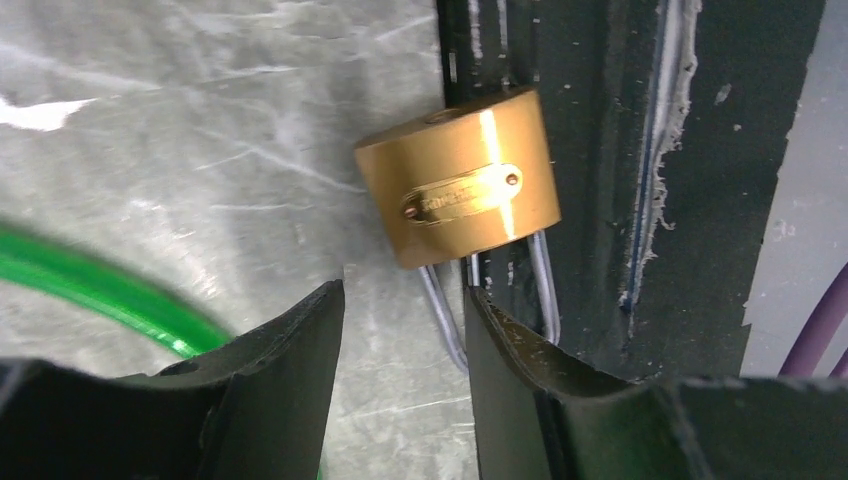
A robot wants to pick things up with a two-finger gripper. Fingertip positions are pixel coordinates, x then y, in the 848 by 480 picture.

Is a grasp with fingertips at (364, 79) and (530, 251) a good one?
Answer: Yes

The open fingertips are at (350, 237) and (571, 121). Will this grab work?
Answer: Yes

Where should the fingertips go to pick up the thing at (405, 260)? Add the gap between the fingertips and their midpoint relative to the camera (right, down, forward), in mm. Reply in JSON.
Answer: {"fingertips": [[427, 75], [481, 259]], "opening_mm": 66, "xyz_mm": [11, -22, 142]}

